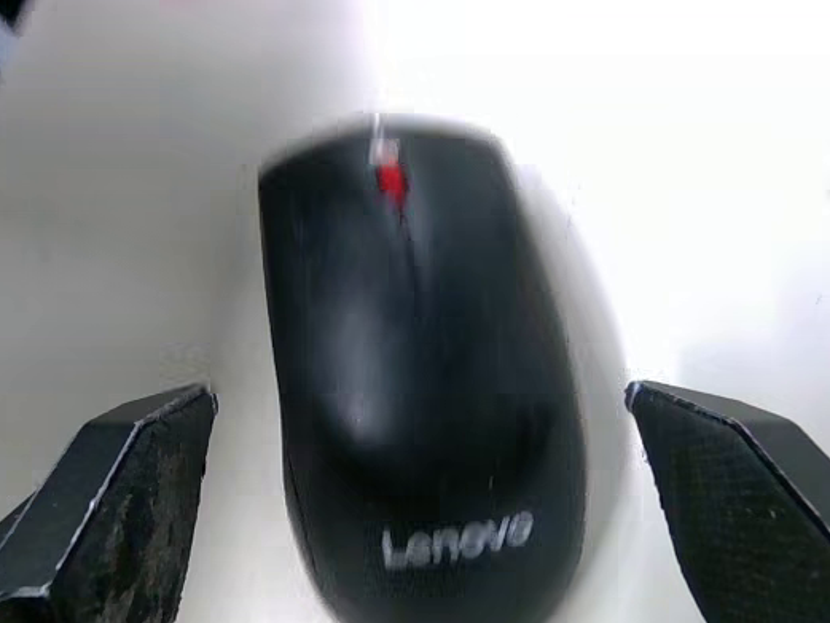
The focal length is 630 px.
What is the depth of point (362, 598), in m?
0.10
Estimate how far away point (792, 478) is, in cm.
6.5
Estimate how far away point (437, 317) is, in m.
0.11
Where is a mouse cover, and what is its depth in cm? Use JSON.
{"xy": [418, 384], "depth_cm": 10.6}
